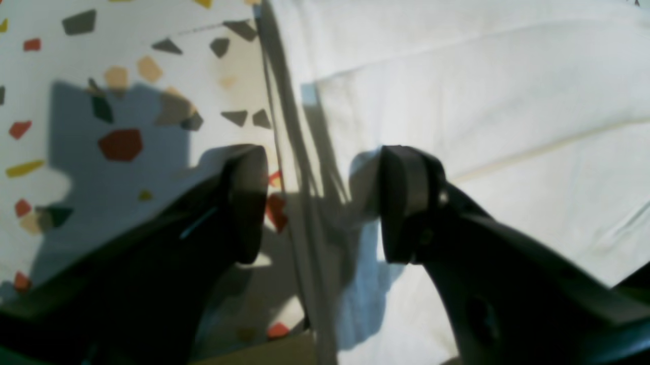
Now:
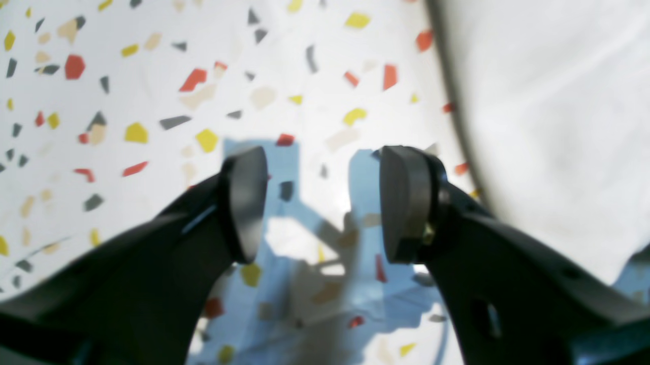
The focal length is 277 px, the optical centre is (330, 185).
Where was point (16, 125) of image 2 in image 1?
out of view
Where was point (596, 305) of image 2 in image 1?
on the gripper
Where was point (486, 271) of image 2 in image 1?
on the gripper
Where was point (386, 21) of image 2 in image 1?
out of view
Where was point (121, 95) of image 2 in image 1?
out of view
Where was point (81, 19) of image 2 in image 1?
out of view
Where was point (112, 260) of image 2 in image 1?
on the gripper
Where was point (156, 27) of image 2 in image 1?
out of view
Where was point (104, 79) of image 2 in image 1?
out of view
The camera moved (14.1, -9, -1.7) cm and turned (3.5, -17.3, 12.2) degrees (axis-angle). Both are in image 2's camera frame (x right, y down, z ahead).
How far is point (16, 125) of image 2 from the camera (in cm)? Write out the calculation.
Same point in image 1: out of view, so can't triangulate
Depth ≈ 13.6 cm
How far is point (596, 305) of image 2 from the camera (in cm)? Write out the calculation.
Same point in image 1: it moves with the camera, so can't triangulate
Depth ≈ 4.5 cm
